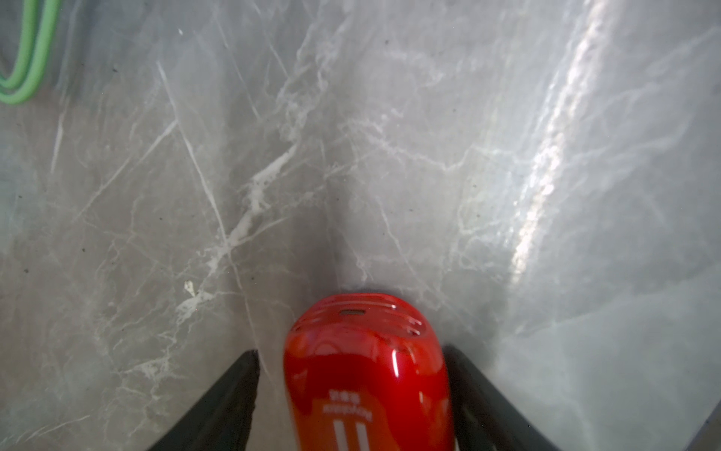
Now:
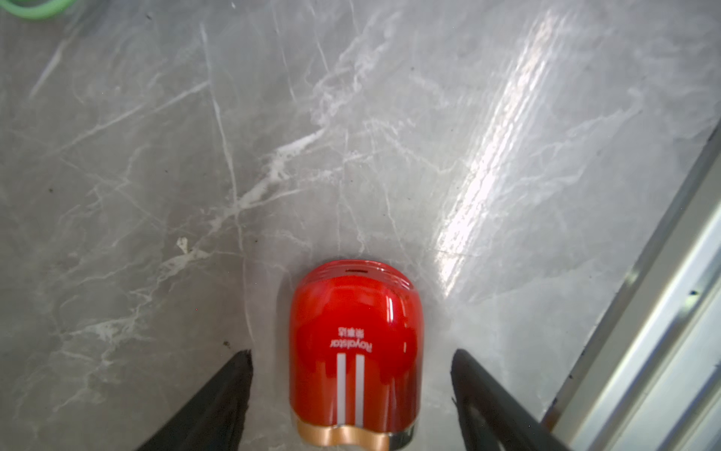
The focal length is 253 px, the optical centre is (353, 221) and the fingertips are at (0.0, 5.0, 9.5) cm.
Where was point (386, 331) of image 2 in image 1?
[388, 395]
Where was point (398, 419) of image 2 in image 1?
out of view
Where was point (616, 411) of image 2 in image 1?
out of view
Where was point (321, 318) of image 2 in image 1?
[309, 377]
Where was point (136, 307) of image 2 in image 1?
[166, 348]
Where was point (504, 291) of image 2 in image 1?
[568, 316]
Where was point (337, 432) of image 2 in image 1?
out of view
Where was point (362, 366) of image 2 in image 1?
[365, 436]
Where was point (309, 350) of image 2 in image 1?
[303, 414]
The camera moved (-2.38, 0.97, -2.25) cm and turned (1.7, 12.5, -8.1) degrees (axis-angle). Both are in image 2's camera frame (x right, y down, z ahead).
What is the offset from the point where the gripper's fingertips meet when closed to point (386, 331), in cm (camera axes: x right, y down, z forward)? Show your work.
Match in image 1: (388, 395)
Lens distortion: small
With the camera's turn undone = (388, 395) rotated by (-1.7, -12.5, 8.1) degrees = (307, 406)
Disparity in x = 307 − 386 = -79 px
Pixels from centre = 307 − 353 = -46 px
Depth = (focal length × move right − pixels from centre × move ahead) ÷ disparity = (253 × (-2.38) − (-46) × (-2.25)) ÷ (-79) = (-602.14 − 103.5) ÷ (-79) = -705.64 ÷ (-79) = 8.9 cm
Right of the camera ≈ 1.2 cm
Down from the camera ≈ 3.7 cm
Offset = (right, down, depth) − fingertips = (1.2, 3.7, 8.9) − (0.0, 5.0, 9.5) = (1.2, -1.3, -0.6) cm
If I closed now, would that point be between the fingertips? maybe
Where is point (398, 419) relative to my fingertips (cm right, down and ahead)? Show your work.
Match in image 1: out of view, so can't triangulate
Depth by eye ≈ 9.4 cm
Right of the camera ≈ 1.7 cm
Down from the camera ≈ 6.9 cm
Offset = (right, down, depth) − fingertips = (1.7, 6.9, 9.4) − (0.0, 5.0, 9.5) = (1.7, 1.9, -0.1) cm
If I closed now, would that point be between the fingertips? maybe
